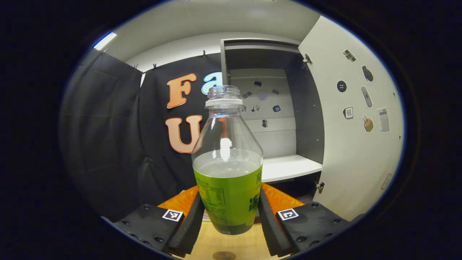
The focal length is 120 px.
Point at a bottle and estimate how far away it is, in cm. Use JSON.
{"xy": [227, 169], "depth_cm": 7.7}
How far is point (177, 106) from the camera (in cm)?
81.2
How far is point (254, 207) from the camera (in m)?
0.090
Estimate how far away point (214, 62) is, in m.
0.840
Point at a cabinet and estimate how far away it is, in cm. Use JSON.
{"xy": [274, 115], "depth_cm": 61.7}
